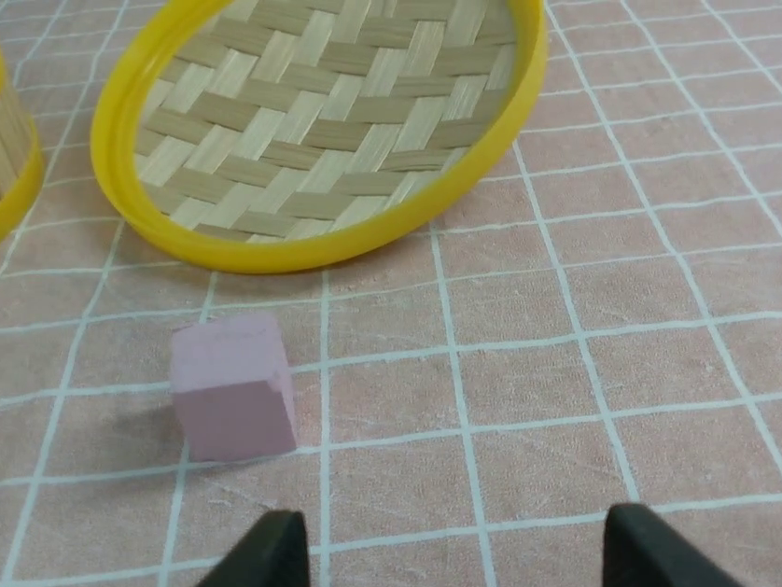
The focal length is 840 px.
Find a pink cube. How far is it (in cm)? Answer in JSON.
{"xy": [231, 388], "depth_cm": 26.8}
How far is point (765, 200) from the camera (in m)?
0.378
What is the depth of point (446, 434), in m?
0.290
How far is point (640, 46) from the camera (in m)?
0.504
